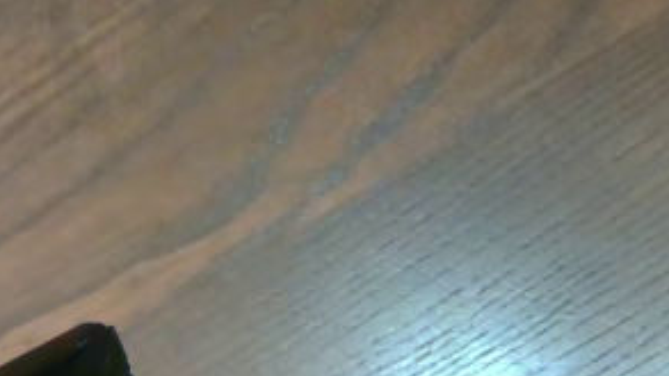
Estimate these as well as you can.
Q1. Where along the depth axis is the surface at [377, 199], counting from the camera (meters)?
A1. 0.239

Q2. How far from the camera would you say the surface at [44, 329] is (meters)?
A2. 0.280

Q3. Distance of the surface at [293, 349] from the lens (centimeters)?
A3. 25.8

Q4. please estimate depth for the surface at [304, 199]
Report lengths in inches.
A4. 9.7

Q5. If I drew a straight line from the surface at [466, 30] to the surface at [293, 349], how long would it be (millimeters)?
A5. 120

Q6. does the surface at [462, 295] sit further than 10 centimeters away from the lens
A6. yes

